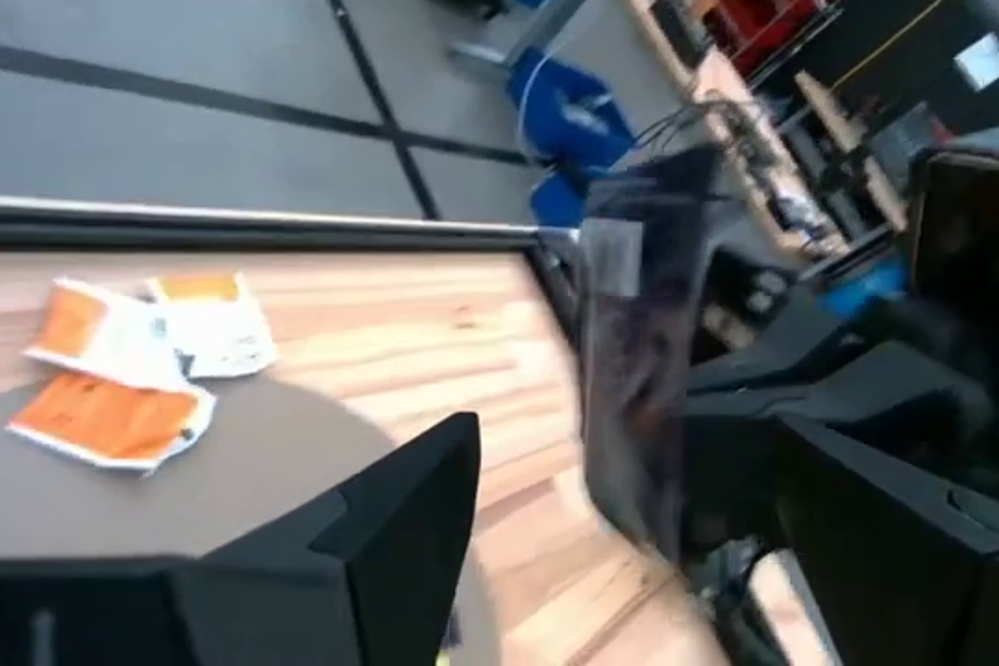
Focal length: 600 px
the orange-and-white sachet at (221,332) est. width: 7 cm
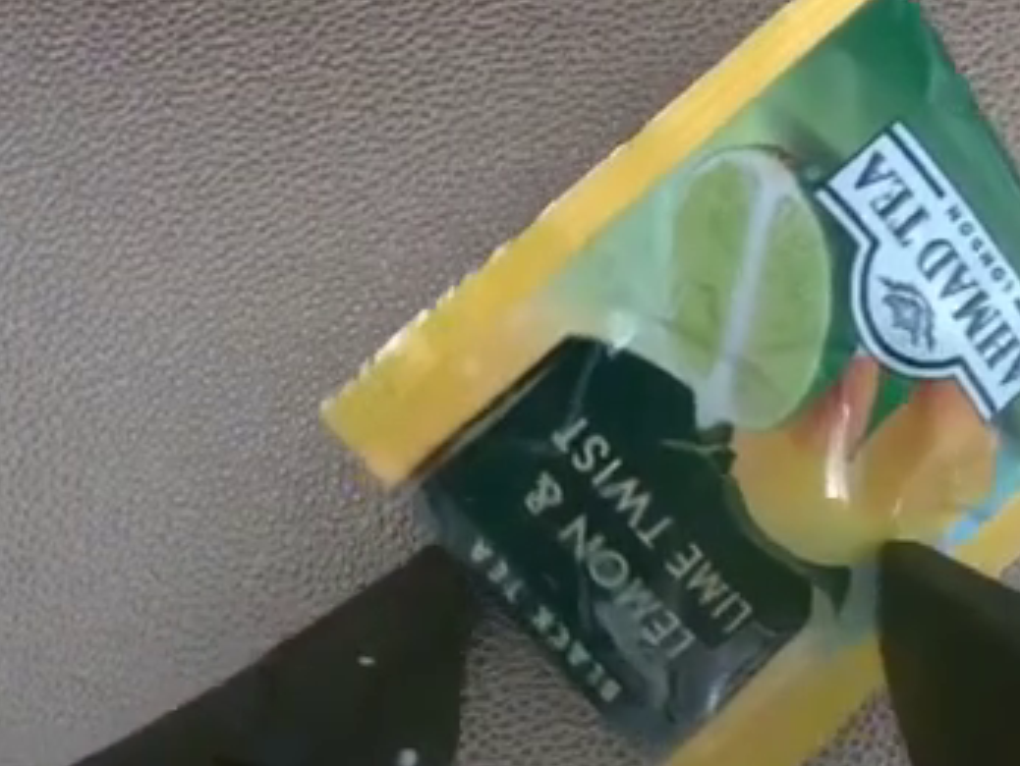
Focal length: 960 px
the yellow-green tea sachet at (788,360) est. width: 7 cm
